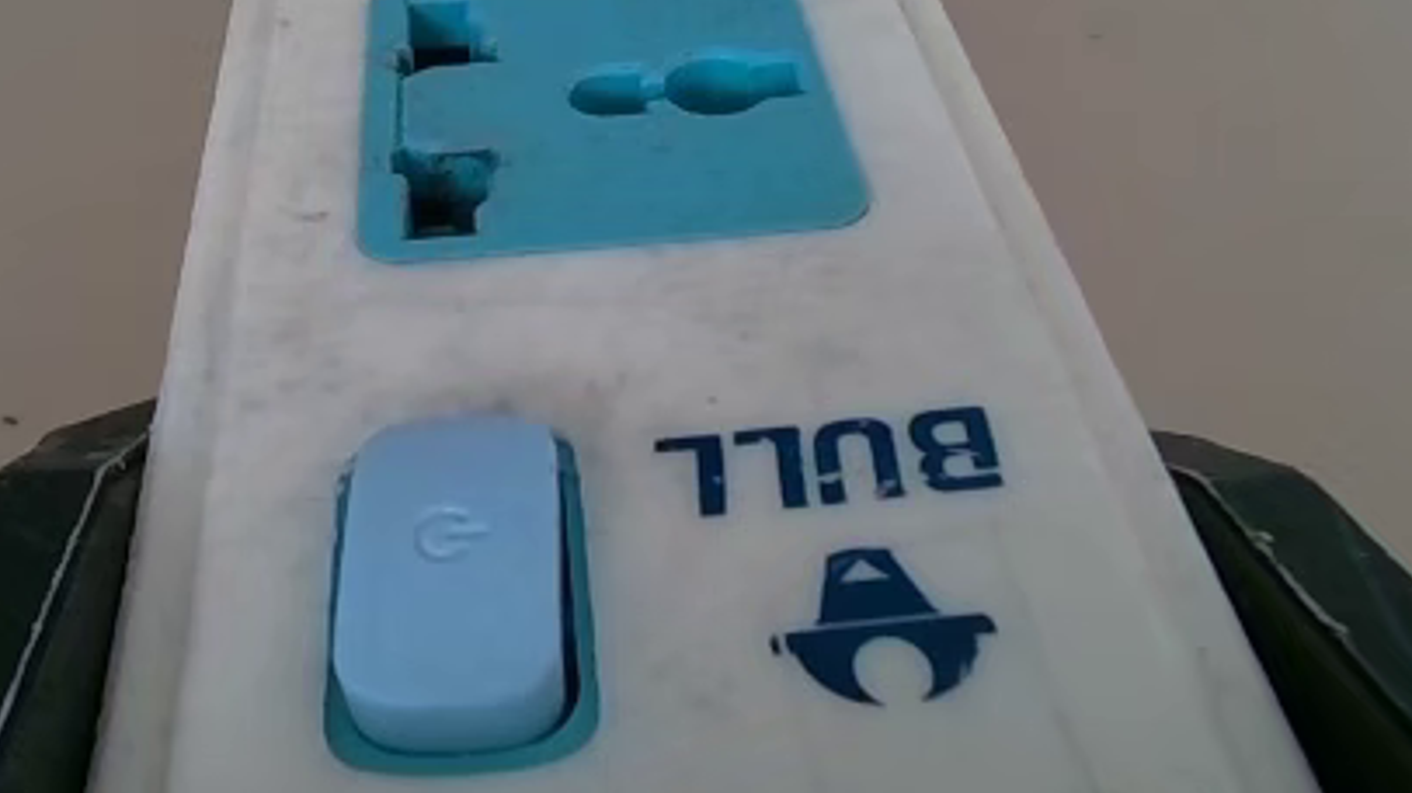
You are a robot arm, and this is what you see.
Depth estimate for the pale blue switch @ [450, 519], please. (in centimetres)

6.9 cm.

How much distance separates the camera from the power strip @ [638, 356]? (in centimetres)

8.0 cm.

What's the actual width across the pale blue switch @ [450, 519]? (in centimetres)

1.1 cm.

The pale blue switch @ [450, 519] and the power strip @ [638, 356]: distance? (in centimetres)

1.7 cm.

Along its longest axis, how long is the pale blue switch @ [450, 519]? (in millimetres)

17 mm.

